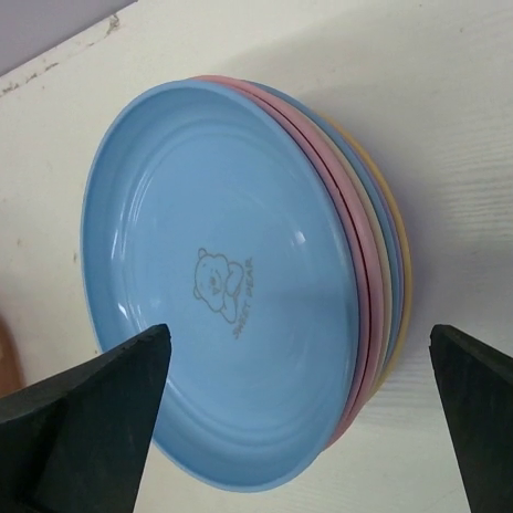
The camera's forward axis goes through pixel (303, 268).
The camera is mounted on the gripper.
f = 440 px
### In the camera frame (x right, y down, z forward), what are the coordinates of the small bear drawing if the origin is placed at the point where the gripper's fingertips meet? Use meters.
(-0.043, -0.019, 0.078)

